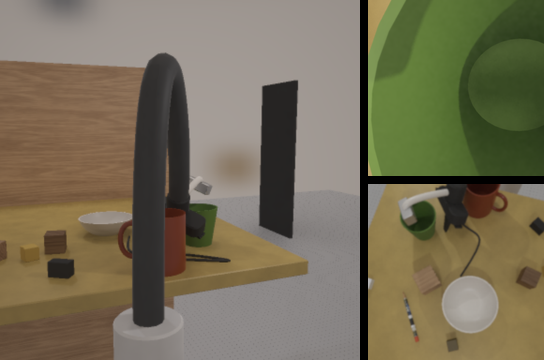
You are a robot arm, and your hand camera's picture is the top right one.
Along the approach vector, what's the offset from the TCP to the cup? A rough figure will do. ~1 centimeter
